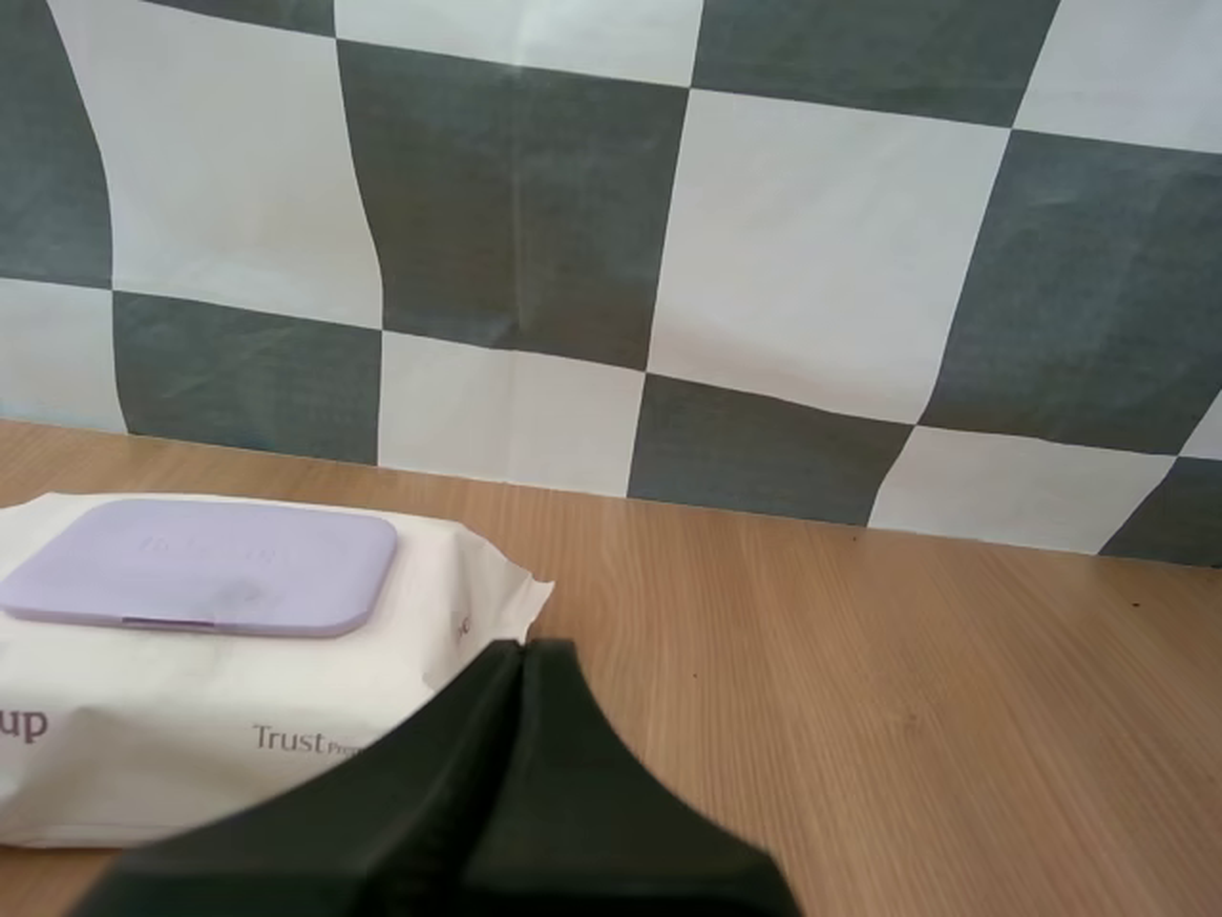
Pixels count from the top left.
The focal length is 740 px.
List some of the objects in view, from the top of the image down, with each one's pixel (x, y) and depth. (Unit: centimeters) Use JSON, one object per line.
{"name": "checkered cloth", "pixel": [932, 266], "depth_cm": 38.0}
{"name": "white wet wipes pack", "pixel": [111, 736], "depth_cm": 20.8}

